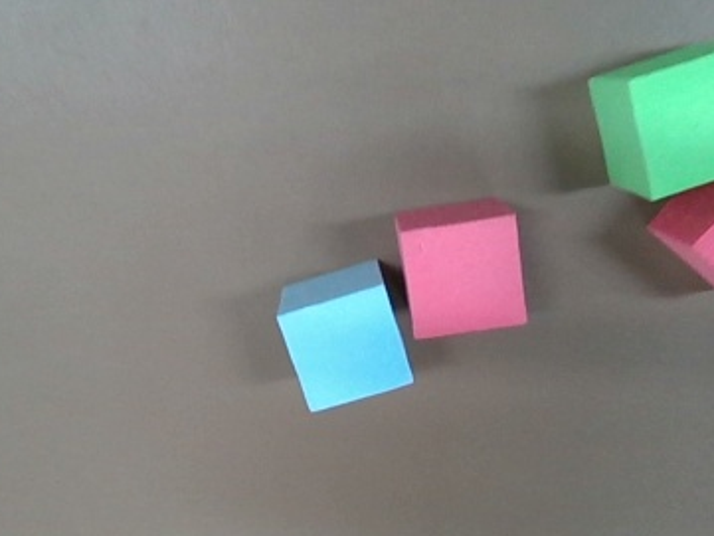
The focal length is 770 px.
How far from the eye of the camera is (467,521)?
1.679 feet

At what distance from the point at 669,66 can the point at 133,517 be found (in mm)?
419

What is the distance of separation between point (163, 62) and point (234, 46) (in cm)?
4.2

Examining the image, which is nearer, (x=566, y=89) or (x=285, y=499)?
(x=566, y=89)

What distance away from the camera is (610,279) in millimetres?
478

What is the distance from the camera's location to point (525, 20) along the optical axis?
17.36 inches

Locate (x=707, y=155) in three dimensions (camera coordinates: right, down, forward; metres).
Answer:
(0.174, -0.055, 0.402)

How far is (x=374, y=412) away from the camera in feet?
1.610

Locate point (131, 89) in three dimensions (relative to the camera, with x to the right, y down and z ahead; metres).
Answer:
(-0.130, -0.102, 0.438)

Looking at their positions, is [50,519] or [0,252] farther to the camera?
[50,519]

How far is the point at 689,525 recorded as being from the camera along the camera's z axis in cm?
52.0

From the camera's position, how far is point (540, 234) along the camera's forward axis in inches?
18.47

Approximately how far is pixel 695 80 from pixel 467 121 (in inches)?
4.62

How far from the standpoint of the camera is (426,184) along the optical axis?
1.508ft

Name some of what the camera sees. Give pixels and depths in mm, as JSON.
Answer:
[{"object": "end red cube", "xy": [459, 269], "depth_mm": 413}, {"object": "end light blue cube", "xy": [345, 333], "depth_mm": 416}]

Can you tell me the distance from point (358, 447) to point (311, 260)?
0.129m

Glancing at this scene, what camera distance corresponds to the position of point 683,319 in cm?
48.6
